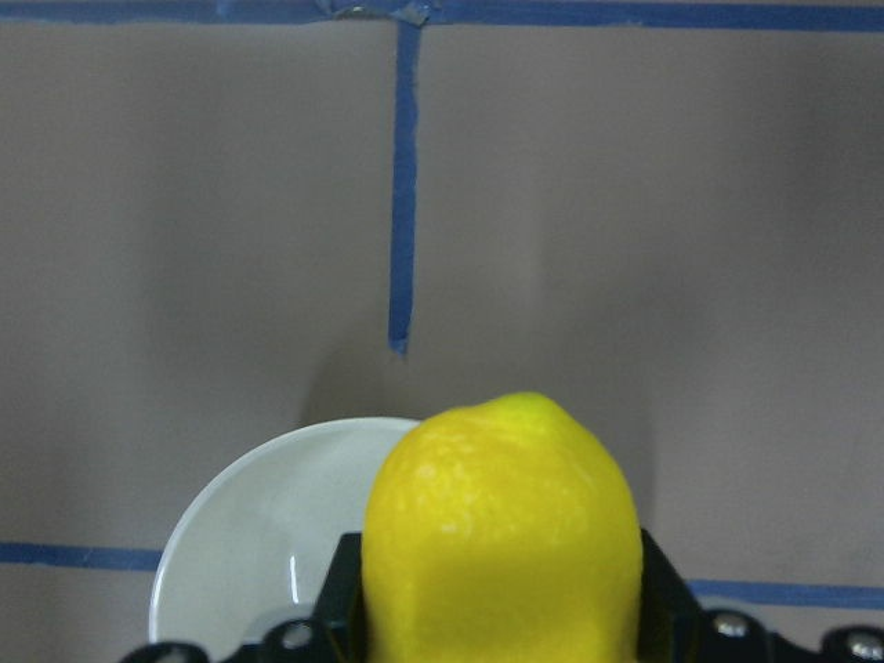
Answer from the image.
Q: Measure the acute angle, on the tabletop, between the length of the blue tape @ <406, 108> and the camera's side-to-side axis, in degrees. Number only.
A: 88
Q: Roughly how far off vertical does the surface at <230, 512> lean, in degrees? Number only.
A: 17
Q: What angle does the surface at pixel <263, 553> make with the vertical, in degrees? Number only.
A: 25
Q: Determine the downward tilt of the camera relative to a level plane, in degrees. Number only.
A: 84
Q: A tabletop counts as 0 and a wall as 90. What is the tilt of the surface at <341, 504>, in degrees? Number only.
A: 8
